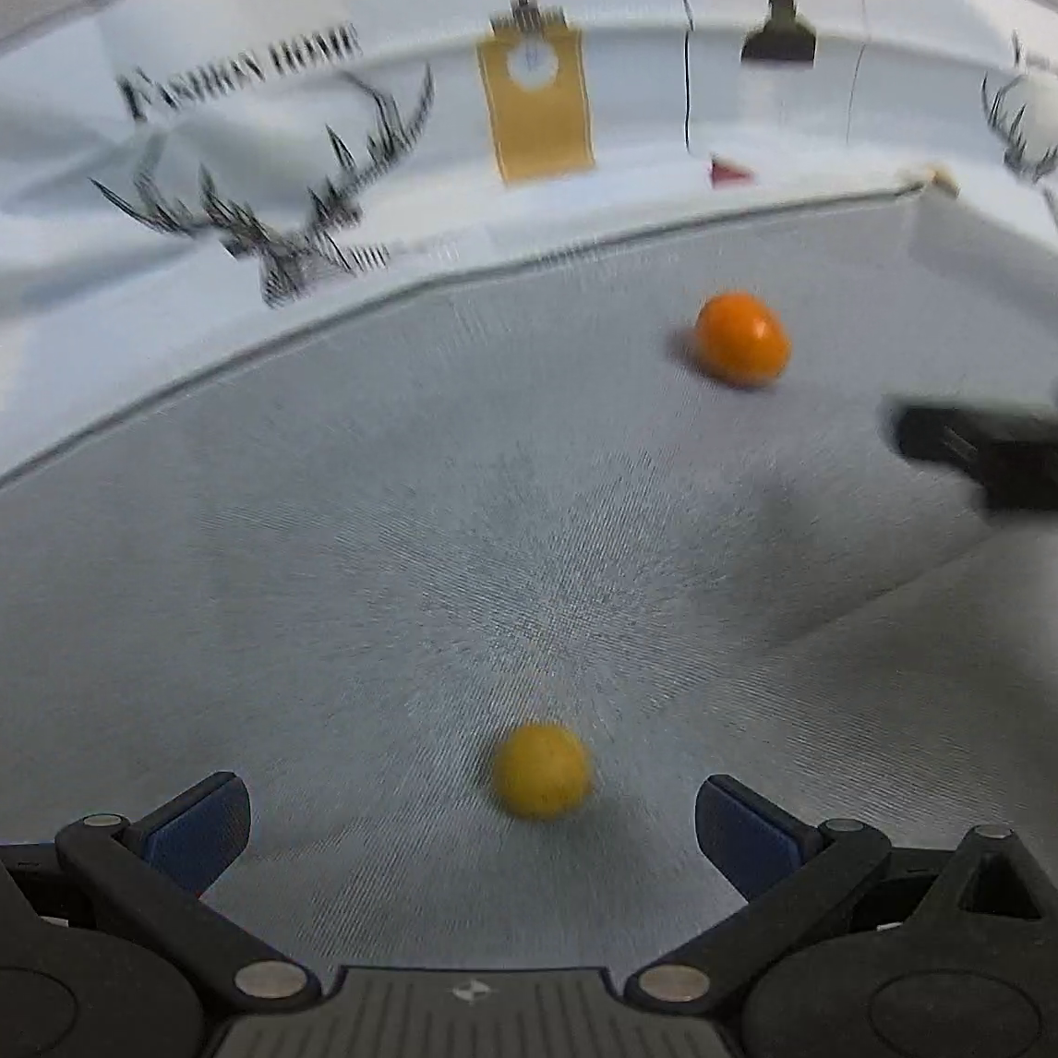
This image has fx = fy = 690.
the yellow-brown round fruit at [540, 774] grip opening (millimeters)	25
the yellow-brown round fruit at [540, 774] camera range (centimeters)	17
